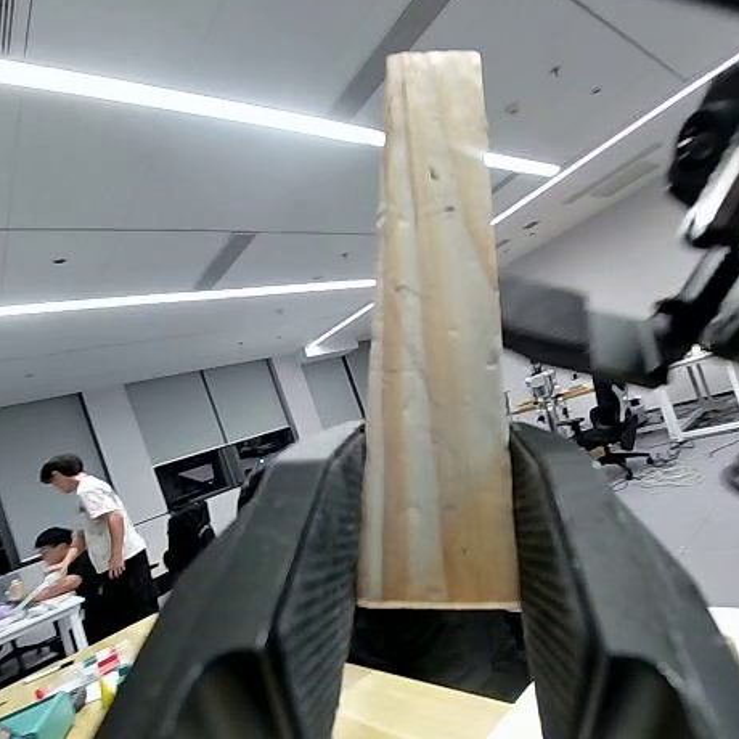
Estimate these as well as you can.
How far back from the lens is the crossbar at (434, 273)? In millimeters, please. 100
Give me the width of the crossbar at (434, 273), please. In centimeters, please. 2.6
